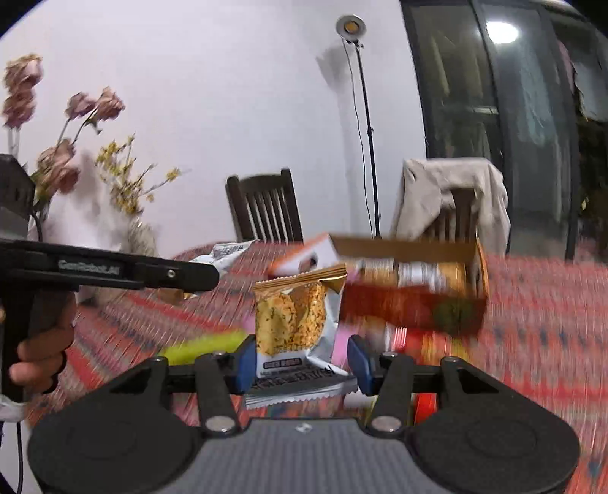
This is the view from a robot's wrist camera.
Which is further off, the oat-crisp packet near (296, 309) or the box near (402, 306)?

the box

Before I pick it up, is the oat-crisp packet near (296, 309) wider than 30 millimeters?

yes

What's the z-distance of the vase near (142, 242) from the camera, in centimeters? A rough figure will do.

59 centimeters

